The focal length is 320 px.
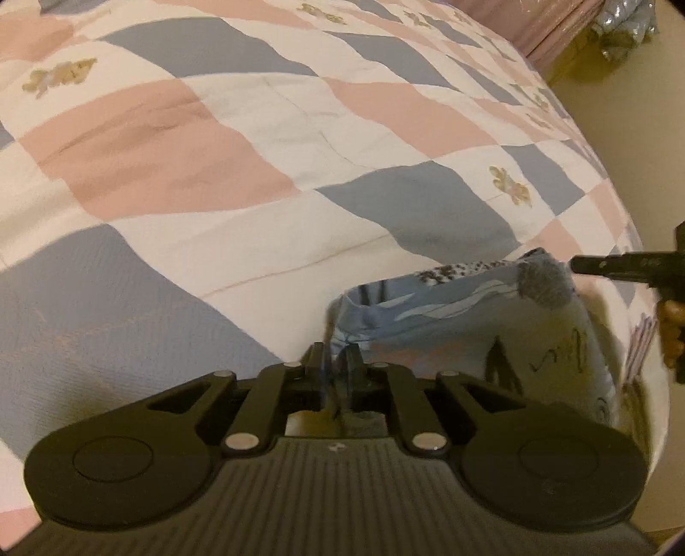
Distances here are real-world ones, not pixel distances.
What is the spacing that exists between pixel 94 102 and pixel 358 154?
0.698 ft

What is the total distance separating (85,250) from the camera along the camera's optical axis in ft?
0.398

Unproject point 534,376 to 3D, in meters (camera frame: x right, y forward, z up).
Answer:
(0.139, 0.180, -0.074)

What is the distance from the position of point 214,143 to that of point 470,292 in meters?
0.191

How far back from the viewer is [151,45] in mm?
188

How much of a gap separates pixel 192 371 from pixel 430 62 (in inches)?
20.26

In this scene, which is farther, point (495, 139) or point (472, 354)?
point (495, 139)

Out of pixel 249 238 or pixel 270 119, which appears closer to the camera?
pixel 249 238

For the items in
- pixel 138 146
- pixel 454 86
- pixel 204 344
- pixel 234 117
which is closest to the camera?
pixel 204 344

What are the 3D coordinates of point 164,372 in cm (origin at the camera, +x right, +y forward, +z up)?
(-7.5, 11.7, -4.4)

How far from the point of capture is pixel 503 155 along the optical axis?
0.345m

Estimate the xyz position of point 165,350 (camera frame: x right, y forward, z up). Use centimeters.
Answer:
(-7.6, 12.2, -3.5)

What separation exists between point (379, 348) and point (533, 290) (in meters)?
0.140

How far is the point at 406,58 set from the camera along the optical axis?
370 millimetres

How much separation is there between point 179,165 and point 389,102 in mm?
229

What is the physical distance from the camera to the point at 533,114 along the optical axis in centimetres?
54.9

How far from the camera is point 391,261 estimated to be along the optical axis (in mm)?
208

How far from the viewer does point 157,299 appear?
13.1 cm

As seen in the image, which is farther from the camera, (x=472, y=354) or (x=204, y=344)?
(x=472, y=354)

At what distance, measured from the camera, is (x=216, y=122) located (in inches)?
7.50

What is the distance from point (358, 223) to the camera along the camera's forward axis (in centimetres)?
21.1

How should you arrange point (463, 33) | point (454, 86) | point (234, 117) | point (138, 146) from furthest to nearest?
point (463, 33) → point (454, 86) → point (234, 117) → point (138, 146)

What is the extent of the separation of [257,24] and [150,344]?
34.3 cm
